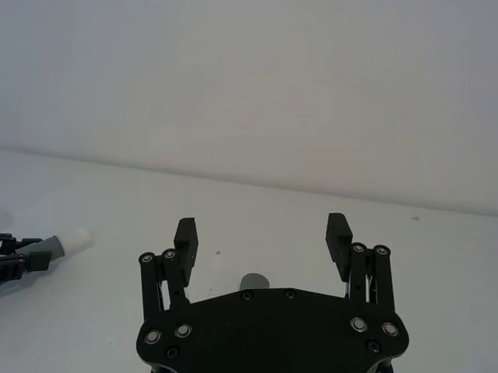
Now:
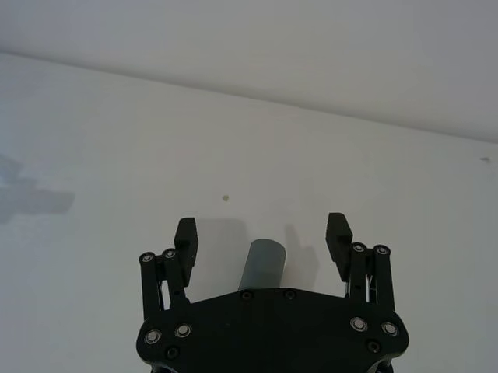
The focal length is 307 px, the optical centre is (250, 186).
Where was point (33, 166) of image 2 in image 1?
[57, 230]
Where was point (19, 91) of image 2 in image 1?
[43, 175]
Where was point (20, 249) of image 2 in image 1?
[48, 291]
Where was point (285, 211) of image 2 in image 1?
[266, 260]
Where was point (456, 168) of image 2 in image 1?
[395, 225]
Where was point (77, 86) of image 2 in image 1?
[92, 172]
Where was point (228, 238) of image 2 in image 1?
[221, 281]
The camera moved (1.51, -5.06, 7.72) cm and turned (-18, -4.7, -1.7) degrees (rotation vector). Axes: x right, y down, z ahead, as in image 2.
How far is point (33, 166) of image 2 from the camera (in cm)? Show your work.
Same point in image 1: (57, 230)
Lens distortion: small
With the camera's turn undone = (57, 230) rotated by (18, 4.7, 1.7) degrees = (90, 128)
Shift in x = 90 − 33 = 57 px
Pixels from centre = 90 − 250 = -160 px
Depth = (focal length × move right − pixels from centre × move ahead) / shift = (307 × 1.51 − (-160) × 7.72) / 57 = (463.57 − (-1235.2)) / 57 = 1698.77 / 57 = 29.8 cm
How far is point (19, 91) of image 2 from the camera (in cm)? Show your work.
Same point in image 1: (43, 175)
Lens distortion: small
With the camera's turn undone = (43, 175) rotated by (18, 4.7, 1.7) degrees = (68, 71)
Shift in x = 68 − 19 = 49 px
Pixels from centre = 68 − 250 = -182 px
Depth = (focal length × move right − pixels from centre × move ahead) / shift = (307 × 1.51 − (-182) × 7.72) / 49 = (463.57 − (-1405.04)) / 49 = 1868.61 / 49 = 38.1 cm
